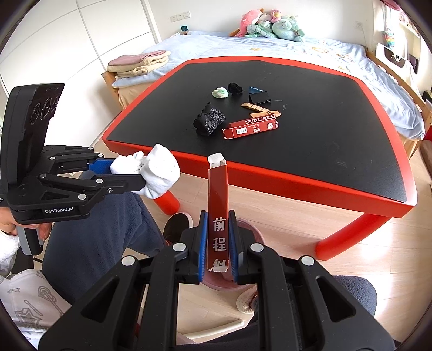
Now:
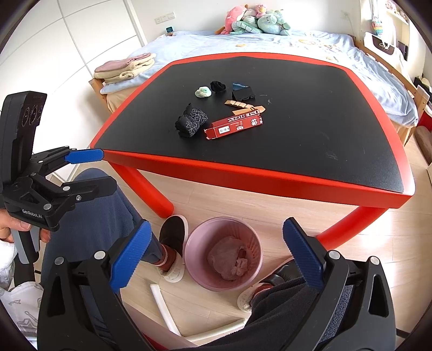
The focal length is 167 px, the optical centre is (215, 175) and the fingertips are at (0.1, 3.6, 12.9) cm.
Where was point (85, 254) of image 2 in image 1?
[93, 248]
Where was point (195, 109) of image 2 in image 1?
[214, 109]
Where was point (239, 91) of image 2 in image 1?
[256, 95]
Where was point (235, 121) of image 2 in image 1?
[252, 123]
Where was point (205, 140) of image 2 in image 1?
[221, 140]
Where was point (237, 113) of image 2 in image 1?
[254, 116]
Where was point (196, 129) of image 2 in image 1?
[214, 128]
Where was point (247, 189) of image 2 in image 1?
[261, 190]
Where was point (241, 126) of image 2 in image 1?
[258, 128]
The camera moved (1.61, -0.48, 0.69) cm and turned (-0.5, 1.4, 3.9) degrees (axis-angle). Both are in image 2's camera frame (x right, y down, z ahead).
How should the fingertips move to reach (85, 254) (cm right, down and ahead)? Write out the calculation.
In image 1: (93, 248)
Lens distortion: too large to triangulate
Depth by eye ≈ 17.2 cm
Right of the camera ≈ -19.7 cm
Down from the camera ≈ 12.1 cm
Offset = (right, down, depth) − fingertips = (-19.7, 12.1, 17.2) − (0.1, 3.6, 12.9) = (-19.8, 8.5, 4.3) cm
If I closed now, would that point be between the fingertips? no
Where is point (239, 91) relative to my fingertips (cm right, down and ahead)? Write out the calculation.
In image 1: (256, 95)
Lens distortion: too large to triangulate
Depth by eye ≈ 29.1 cm
Right of the camera ≈ 4.6 cm
Down from the camera ≈ -16.1 cm
Offset = (right, down, depth) − fingertips = (4.6, -16.1, 29.1) − (0.1, 3.6, 12.9) = (4.5, -19.7, 16.2) cm
If I closed now, would that point be between the fingertips? no
